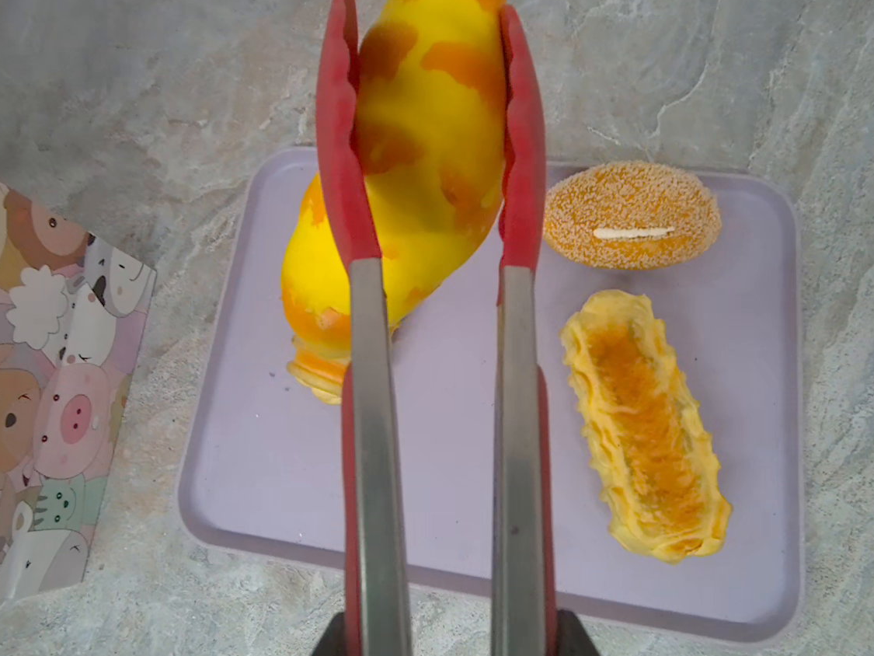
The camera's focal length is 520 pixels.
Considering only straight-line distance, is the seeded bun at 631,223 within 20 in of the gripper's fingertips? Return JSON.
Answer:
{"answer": true}
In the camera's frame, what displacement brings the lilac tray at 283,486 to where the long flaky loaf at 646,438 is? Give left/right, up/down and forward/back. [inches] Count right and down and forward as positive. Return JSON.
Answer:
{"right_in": 8.5, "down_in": -1.5, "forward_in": -2.3}
